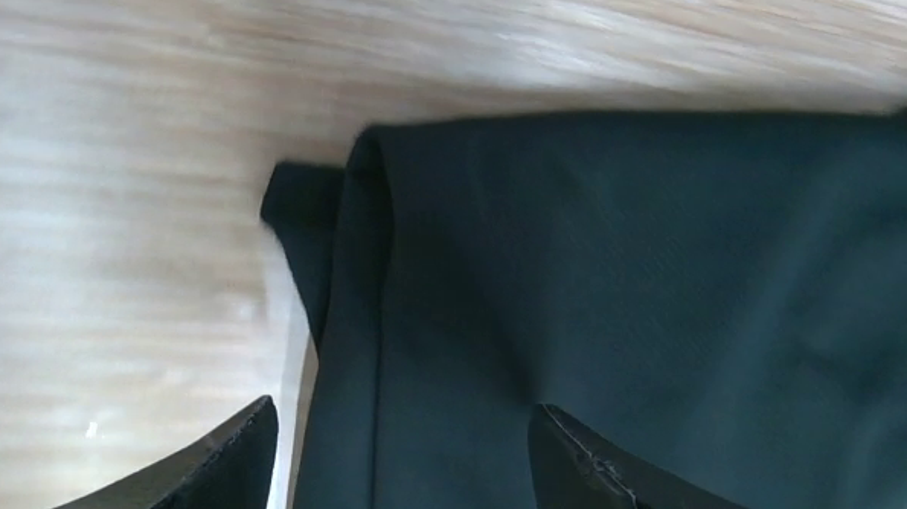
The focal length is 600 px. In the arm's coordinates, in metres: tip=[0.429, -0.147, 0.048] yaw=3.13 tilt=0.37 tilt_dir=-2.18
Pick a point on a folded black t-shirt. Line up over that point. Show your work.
Folded black t-shirt: at (602, 317)
Where the gripper would land: (387, 349)
Error right in the image ≈ 0.065 m
Error up in the image ≈ 0.005 m
Image right, in the arm's axes = (cos(yaw), sin(yaw)) = (cos(3.13), sin(3.13)) = (-1.000, 0.012)
Image up, in the arm's axes = (-sin(yaw), cos(yaw)) = (-0.012, -1.000)
Move = error right * image right + error up * image up = 0.065 * (-1.000, 0.012) + 0.005 * (-0.012, -1.000) = (-0.065, -0.004) m
Target = tip + move = (0.429, -0.147) + (-0.065, -0.004) = (0.364, -0.151) m
Distance to move = sqrt((-0.065)^2 + (-0.004)^2) = 0.065 m
Lined up before moving (within 0.02 m)? 0.065 >= 0.02, so no
